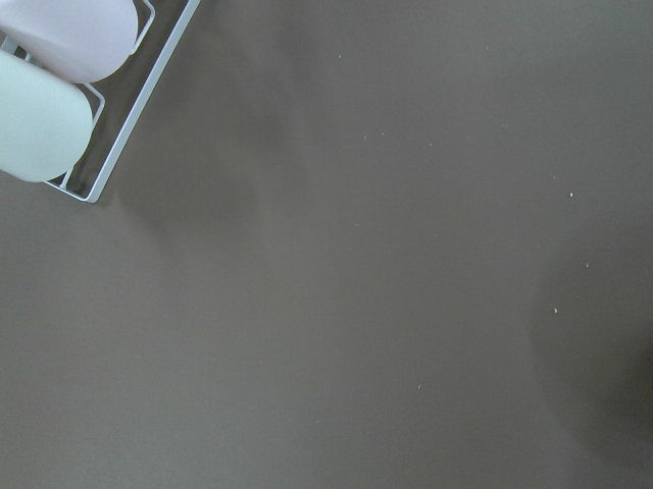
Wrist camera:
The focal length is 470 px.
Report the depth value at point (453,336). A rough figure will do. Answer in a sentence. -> The z-distance from the camera to point (453,336) is 16 in.
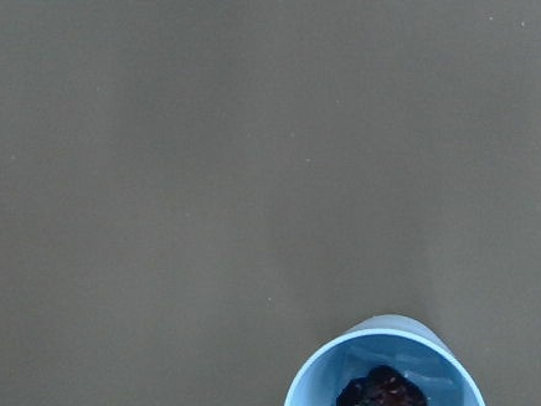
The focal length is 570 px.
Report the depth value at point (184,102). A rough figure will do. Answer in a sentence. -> The z-distance from the camera to point (184,102) is 13 in.
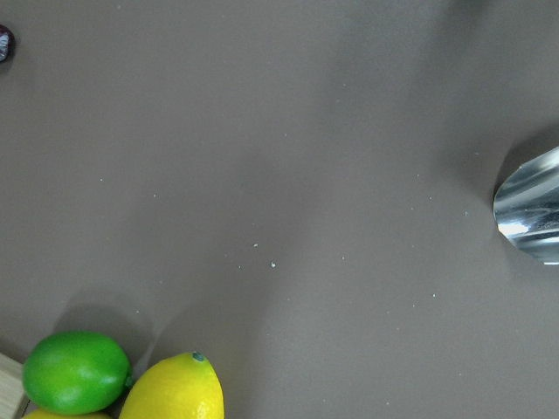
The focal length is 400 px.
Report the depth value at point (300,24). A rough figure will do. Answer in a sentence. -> The z-distance from the camera to point (300,24) is 11 in.
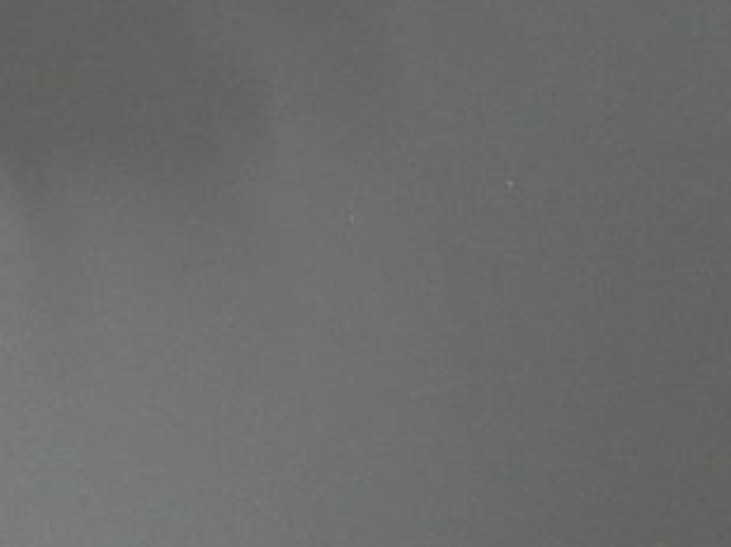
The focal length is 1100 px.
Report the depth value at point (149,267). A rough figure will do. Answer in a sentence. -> The z-distance from the camera to point (149,267) is 15 in.
